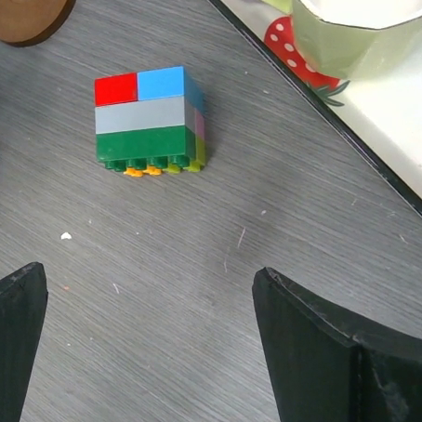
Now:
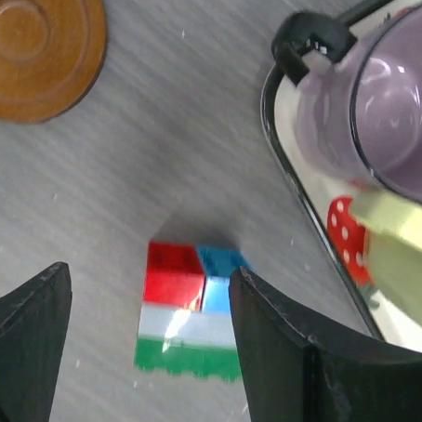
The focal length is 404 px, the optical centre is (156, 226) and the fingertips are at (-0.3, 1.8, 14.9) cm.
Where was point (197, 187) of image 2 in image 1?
[157, 49]
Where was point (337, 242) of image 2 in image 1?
[279, 53]
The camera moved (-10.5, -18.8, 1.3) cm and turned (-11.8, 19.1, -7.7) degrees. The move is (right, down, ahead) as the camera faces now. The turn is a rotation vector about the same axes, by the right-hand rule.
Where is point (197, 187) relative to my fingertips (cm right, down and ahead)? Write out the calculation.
Same point in image 1: (157, 49)
Lens distortion: small
Corrected for the turn = (157, 49) rotated by (11.8, -19.1, 7.7) degrees = (43, -83)
Parallax in y = -83 − 187 = -270 px
Pixels from centre = -83 − 226 = -309 px
Depth = (focal length × move down − pixels from centre × move ahead) / parallax = (404 × (-18.8) − (-309) × 1.3) / (-270) = (-7595.2 − (-401.7)) / (-270) = -7193.5 / (-270) = 26.6 cm
Right of the camera = (x − centre x) × depth / focal length = (197 − 156) × 26.6 / 404 = 2.7 cm
Down from the camera = (y − centre y) × depth / focal length = (187 − 226) × 26.6 / 404 = -2.6 cm
From the fingertips = (right, down, depth) − fingertips = (2.7, -2.6, 26.6) − (-0.3, 1.8, 14.9) = (3.0, -4.4, 11.7) cm
If I closed now, would that point be between the fingertips? no
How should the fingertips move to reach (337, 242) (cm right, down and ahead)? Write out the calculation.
Same point in image 1: (279, 53)
Lens distortion: small
Corrected for the turn = (279, 53) rotated by (11.8, -19.1, 7.7) degrees = (175, -32)
Parallax in y = -32 − 242 = -274 px
Pixels from centre = -32 − 226 = -258 px
Depth = (focal length × move down − pixels from centre × move ahead) / parallax = (404 × (-18.8) − (-258) × 1.3) / (-274) = (-7595.2 − (-335.4)) / (-274) = -7259.8 / (-274) = 26.5 cm
Right of the camera = (x − centre x) × depth / focal length = (337 − 156) × 26.5 / 404 = 11.9 cm
Down from the camera = (y − centre y) × depth / focal length = (242 − 226) × 26.5 / 404 = 1.0 cm
From the fingertips = (right, down, depth) − fingertips = (11.9, 1.0, 26.5) − (-0.3, 1.8, 14.9) = (12.2, -0.8, 11.6) cm
If I closed now, would that point be between the fingertips? no
